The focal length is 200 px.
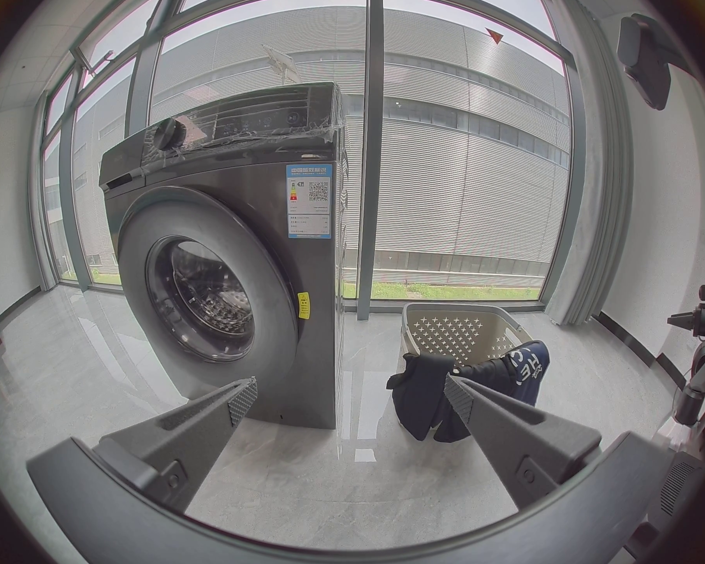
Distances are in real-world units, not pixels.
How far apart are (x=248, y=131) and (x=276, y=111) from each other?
4.9 centimetres

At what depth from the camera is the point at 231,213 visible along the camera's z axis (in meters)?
0.246

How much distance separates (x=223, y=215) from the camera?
24.6 cm

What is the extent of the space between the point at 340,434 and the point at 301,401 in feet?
0.676

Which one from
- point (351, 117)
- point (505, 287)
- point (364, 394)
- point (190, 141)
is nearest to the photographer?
point (190, 141)

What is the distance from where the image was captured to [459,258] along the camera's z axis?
1.170m

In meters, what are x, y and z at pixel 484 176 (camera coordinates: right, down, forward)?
(0.756, -0.599, 0.956)

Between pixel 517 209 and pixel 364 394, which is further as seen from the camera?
pixel 517 209

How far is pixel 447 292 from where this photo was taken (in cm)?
126.6

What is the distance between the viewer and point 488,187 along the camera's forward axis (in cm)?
98.1

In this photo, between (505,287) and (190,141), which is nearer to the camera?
(190,141)

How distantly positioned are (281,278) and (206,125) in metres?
0.276

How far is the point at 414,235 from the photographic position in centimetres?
110.7

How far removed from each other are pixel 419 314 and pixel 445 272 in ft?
2.270

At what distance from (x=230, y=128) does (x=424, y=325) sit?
71.3cm

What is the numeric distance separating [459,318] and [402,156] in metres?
0.827

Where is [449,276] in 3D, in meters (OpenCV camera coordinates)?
(0.619, -0.031, 1.221)

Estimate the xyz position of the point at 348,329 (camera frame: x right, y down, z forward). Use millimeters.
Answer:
(-18, 252, 1058)

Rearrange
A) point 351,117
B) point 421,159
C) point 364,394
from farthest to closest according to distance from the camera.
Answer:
1. point 421,159
2. point 351,117
3. point 364,394

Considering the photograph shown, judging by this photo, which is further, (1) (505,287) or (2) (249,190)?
(1) (505,287)

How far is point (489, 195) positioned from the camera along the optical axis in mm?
1003

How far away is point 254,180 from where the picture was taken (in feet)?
0.860

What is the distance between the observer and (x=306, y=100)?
0.215 metres
